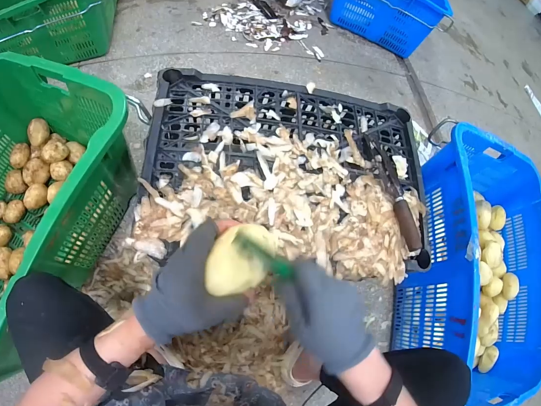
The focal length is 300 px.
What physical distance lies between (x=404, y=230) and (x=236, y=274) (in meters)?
0.405

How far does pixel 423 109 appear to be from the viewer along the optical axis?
41.69 inches

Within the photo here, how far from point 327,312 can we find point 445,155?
0.577 m

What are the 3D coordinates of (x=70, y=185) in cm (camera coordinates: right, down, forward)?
(-28.1, -3.3, 36.2)

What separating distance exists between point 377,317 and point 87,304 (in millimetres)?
749

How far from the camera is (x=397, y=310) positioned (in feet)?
2.533

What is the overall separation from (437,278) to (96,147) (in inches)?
29.55

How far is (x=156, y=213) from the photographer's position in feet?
1.470

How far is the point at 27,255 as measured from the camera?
313 millimetres

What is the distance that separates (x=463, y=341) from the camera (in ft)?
1.569

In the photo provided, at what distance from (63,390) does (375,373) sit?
0.320 metres

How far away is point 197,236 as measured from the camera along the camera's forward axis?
269mm

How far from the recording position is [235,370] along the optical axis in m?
0.641

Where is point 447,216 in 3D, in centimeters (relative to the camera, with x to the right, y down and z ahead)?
(42.1, 1.8, 62.1)

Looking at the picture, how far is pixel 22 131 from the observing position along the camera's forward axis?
0.640 metres

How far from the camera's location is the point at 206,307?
0.257 meters

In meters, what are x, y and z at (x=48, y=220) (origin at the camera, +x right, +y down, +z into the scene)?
(-0.304, 0.017, 0.336)

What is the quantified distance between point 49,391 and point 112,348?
8.9 centimetres
